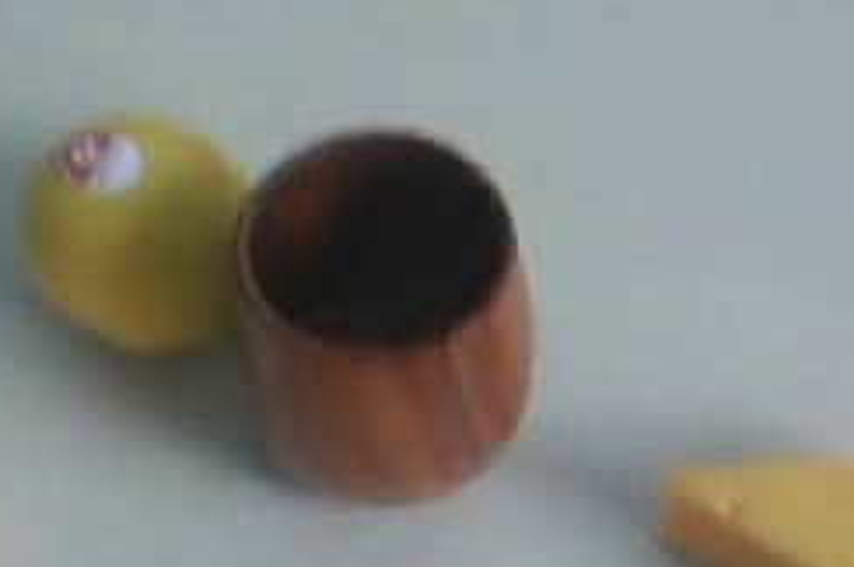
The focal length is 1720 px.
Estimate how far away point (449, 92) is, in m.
0.519
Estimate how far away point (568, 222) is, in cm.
48.9
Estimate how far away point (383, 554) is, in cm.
43.6
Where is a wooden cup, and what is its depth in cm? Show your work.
Pixel: (376, 257)
Edges: (351, 136), (424, 500)
Size in the image = sqrt((424 - 351)^2 + (500 - 136)^2) = 371 px
Physical size ≈ 9.0 cm
Distance = focal length * physical size / size in the image = 1720 * 9.0 / 371 = 41.7 cm
